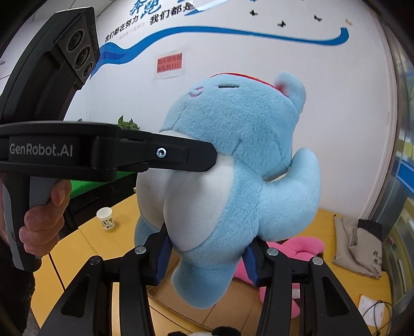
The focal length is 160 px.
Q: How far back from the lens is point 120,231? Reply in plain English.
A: Approximately 53.3 cm.
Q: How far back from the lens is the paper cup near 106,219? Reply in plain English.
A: Approximately 50.3 cm.
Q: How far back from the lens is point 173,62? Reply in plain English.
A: Approximately 82.7 cm.
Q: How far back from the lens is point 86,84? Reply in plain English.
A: Approximately 146.3 cm.
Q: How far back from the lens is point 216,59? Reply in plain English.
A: Approximately 70.0 cm.
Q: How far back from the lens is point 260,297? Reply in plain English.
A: Approximately 31.3 cm.
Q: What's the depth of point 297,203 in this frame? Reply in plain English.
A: Its depth is about 8.8 cm.
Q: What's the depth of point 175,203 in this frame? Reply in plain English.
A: 9.3 cm.
